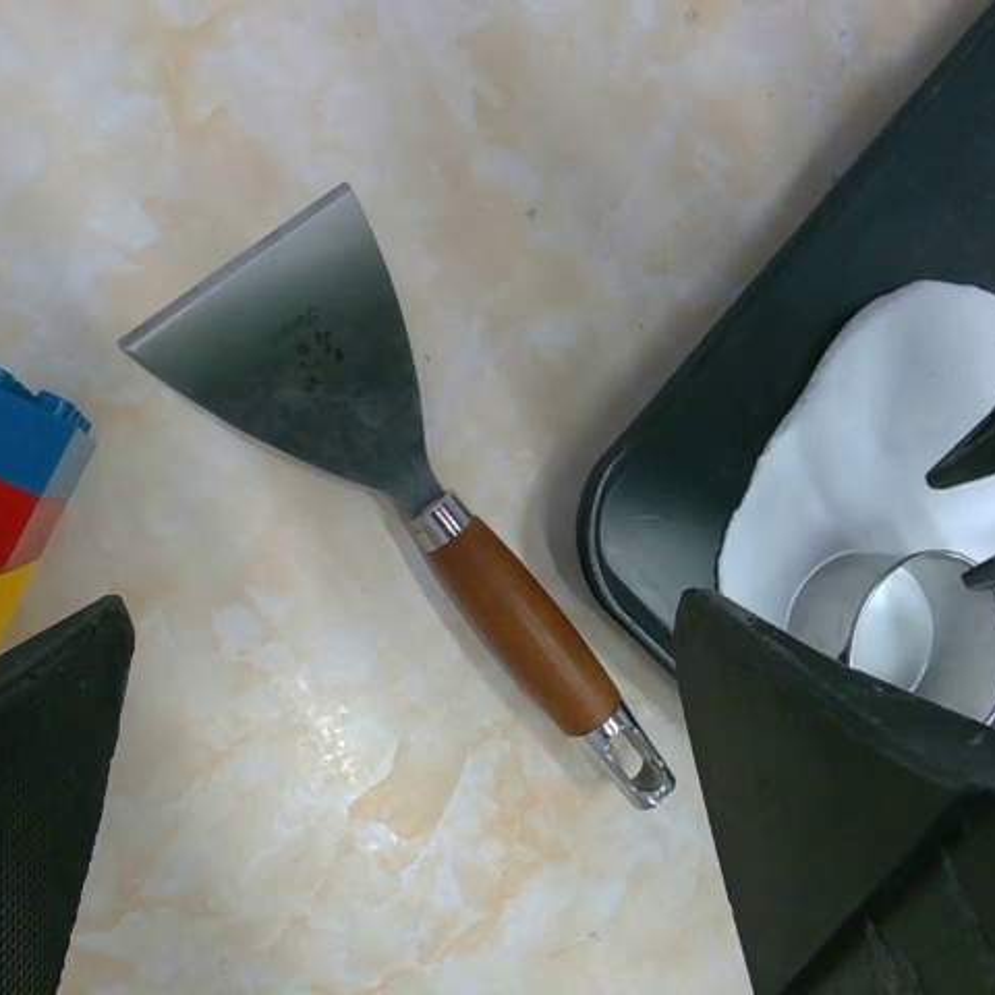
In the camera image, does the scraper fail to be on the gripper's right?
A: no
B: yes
B
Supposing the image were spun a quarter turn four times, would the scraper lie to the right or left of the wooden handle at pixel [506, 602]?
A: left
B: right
A
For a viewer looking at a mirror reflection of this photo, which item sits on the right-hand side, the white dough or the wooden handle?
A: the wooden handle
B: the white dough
A
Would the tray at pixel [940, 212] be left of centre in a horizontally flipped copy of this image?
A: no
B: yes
B
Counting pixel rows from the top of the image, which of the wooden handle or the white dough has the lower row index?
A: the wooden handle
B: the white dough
B
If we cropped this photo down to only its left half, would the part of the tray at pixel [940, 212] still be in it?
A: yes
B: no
B
